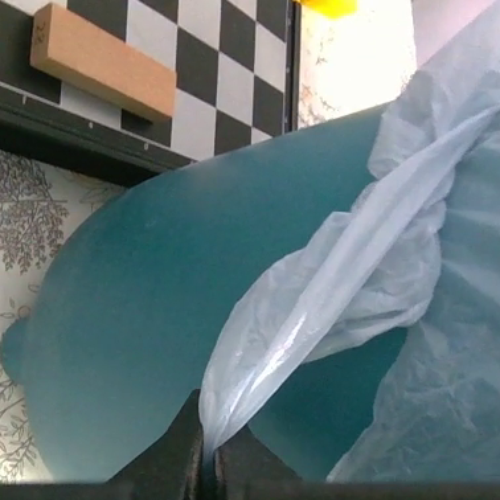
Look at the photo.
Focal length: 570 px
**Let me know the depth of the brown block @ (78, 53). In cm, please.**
25 cm.

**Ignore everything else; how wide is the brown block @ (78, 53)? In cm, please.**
3 cm.

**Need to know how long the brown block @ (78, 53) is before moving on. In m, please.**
0.08 m.

